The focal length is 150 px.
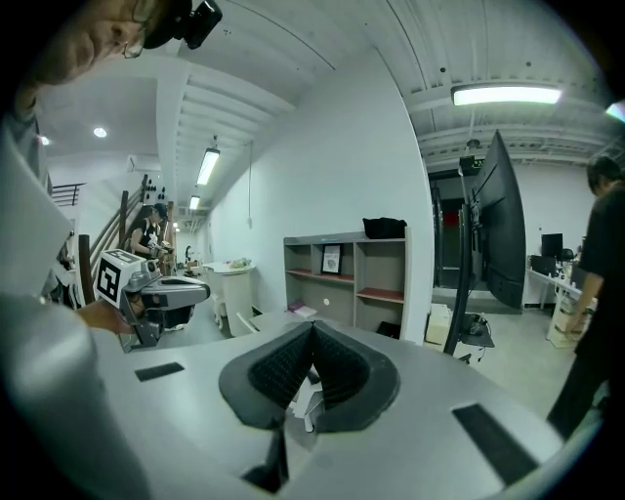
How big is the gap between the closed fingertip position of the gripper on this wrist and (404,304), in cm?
66.3

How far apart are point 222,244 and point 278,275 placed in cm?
227.8

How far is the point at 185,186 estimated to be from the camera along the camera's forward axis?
8.915ft

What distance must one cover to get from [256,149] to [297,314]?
215.8cm

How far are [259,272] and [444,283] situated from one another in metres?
3.46

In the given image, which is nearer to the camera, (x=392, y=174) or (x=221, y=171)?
(x=392, y=174)

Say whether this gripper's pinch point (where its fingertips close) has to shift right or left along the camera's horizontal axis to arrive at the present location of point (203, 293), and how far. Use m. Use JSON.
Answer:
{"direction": "left", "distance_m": 0.164}

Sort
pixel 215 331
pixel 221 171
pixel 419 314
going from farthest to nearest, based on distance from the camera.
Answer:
pixel 221 171, pixel 215 331, pixel 419 314

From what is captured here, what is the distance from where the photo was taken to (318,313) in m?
1.10

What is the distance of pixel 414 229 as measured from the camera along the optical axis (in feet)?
2.12

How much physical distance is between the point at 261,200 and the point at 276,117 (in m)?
1.10

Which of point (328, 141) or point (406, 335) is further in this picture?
point (328, 141)

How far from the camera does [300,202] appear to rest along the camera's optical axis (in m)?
1.21

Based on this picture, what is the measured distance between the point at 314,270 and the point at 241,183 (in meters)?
2.03

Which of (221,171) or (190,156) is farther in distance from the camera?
(221,171)

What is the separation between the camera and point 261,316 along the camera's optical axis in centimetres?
105.8

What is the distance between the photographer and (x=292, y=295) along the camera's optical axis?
47.76 inches

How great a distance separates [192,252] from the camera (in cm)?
374.7

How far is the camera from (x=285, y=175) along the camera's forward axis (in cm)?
134.9

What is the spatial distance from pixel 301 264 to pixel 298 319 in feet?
1.42

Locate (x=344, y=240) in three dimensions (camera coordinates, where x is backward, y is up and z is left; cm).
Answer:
(-84.4, 5.5, -18.5)

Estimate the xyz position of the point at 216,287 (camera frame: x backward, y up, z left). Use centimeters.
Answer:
(-150.8, -43.5, 111.3)

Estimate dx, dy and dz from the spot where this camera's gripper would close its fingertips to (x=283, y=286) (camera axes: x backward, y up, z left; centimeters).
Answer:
(-133.3, -31.4, 28.1)

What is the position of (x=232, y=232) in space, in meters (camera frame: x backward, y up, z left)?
(-2.439, 0.307, 1.418)

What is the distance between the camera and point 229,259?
263.6 cm

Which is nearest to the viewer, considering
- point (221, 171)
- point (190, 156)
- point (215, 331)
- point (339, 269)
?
point (339, 269)

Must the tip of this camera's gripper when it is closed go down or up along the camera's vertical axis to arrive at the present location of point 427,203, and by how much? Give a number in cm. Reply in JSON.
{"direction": "up", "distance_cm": 27.8}
